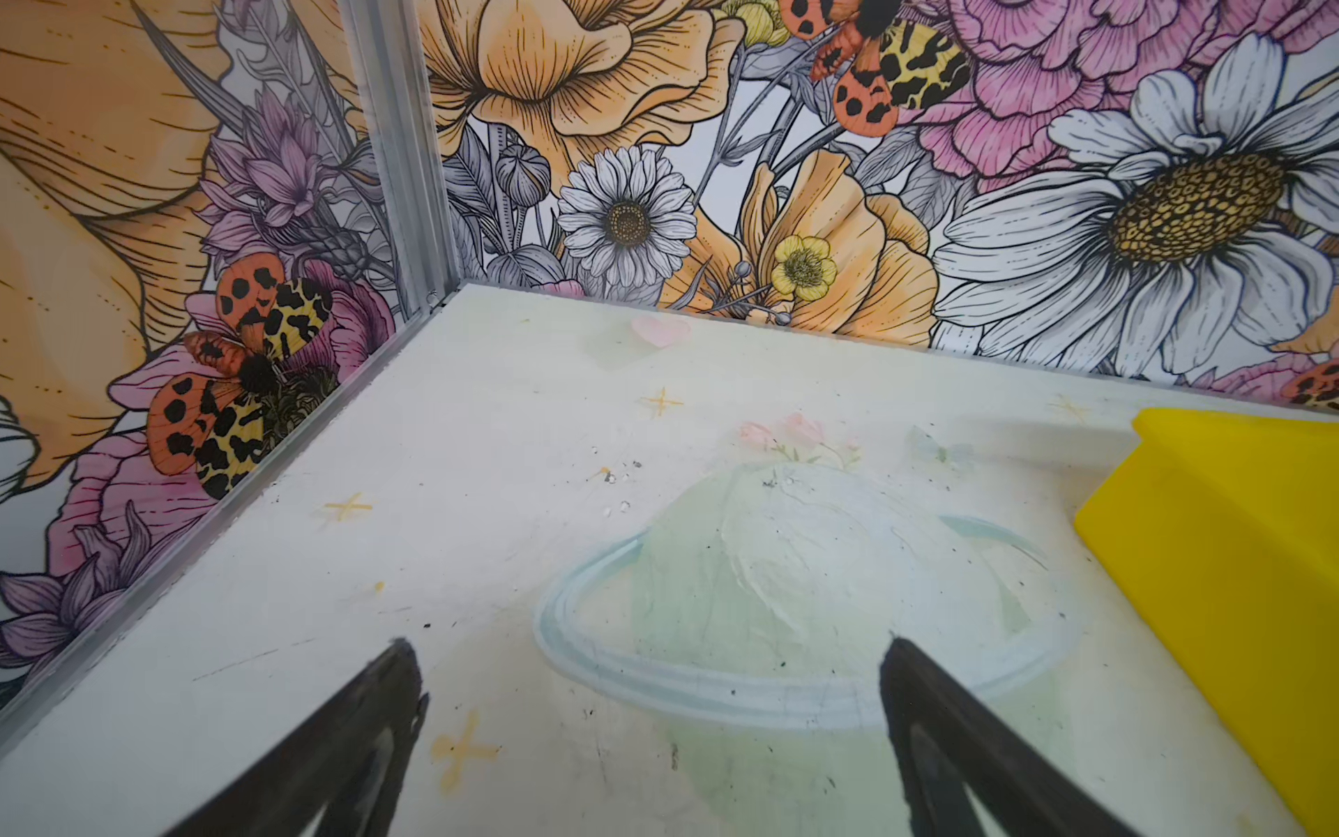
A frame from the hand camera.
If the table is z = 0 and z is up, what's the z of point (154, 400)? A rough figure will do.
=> It's 3 centimeters up.
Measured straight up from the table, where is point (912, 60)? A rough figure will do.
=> It's 20 centimeters up.
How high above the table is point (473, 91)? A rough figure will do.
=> It's 15 centimeters up.
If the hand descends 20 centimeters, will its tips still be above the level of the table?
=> no
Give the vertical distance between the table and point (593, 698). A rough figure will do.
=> Its height is 0 centimeters.
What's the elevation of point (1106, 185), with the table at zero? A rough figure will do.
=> Its height is 14 centimeters.
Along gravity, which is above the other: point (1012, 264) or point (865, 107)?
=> It's point (865, 107).
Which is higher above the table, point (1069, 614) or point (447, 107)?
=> It's point (447, 107).
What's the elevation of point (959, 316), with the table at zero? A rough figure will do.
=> Its height is 2 centimeters.
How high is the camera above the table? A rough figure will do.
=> It's 21 centimeters up.
